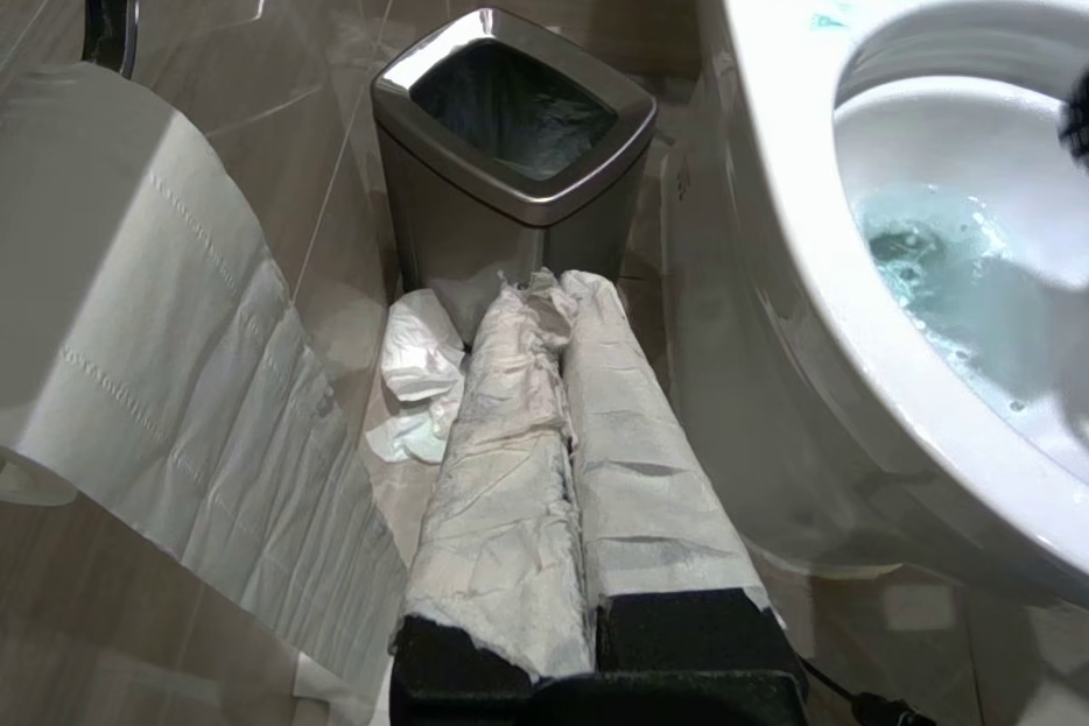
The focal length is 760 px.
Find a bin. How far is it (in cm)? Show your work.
Position in the image: (514, 122)
Edge pixels: (388, 191), (647, 145)
Size in pixels = √((647 − 388)² + (191 − 145)²) = 263 px
Actual size ≈ 25.4 cm
Distance = focal length × actual size / size in pixels = 760 × 25.4 / 263 = 73.4 cm
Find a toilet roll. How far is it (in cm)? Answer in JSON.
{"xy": [69, 330], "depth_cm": 18.9}
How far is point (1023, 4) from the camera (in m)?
0.547
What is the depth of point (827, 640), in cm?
69.8
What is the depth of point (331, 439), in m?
0.364
